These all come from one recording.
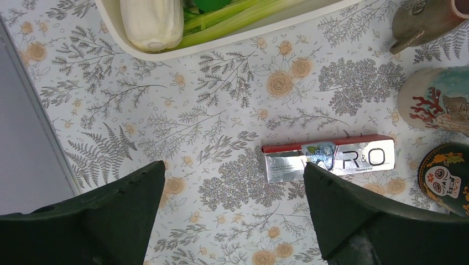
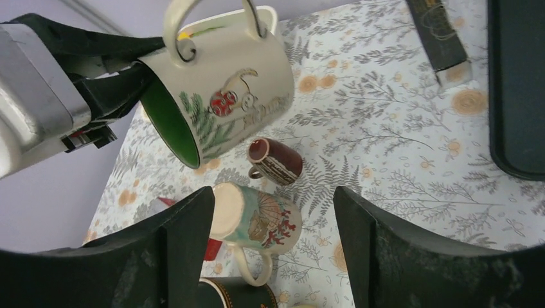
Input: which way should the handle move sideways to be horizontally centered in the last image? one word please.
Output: right
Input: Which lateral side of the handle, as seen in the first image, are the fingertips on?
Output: left
